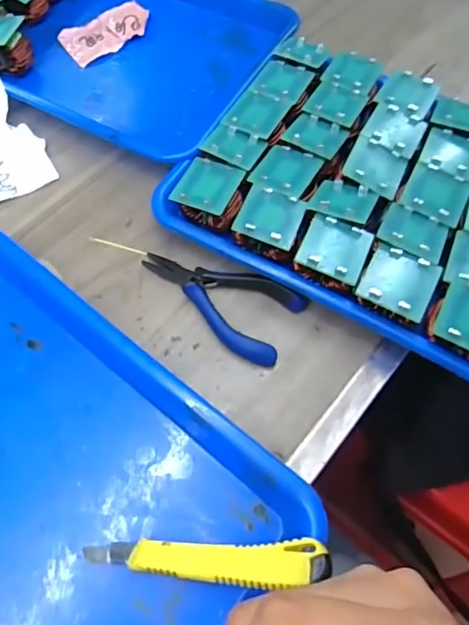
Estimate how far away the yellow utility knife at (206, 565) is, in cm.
28.4
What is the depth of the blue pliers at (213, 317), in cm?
38.3
